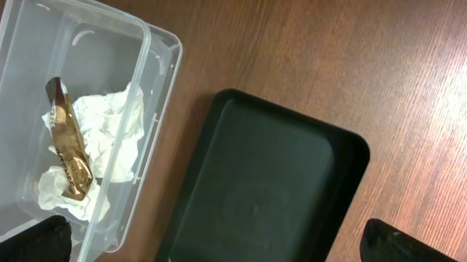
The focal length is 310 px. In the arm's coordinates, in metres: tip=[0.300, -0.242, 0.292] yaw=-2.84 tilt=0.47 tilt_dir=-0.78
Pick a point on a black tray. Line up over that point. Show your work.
Black tray: pixel (278, 165)
Where the gripper would land: (270, 146)
Gap right in the image ~ 0.010 m
Gap up in the image ~ -0.024 m
Image right, in the arm's axes = (cos(yaw), sin(yaw)) = (cos(-2.84), sin(-2.84)) = (-0.955, -0.297)
Image up, in the arm's axes = (-sin(yaw), cos(yaw)) = (0.297, -0.955)
Move = gap right * image right + gap up * image up = 0.010 * (-0.955, -0.297) + (-0.024) * (0.297, -0.955) = (-0.017, 0.020) m
Target = tip + move = (0.300, -0.242) + (-0.017, 0.020) = (0.283, -0.222) m
Length of the move = sqrt((-0.017)**2 + 0.020**2) = 0.026 m
Already lined up (within 0.02 m)? 0.026 >= 0.02, so no
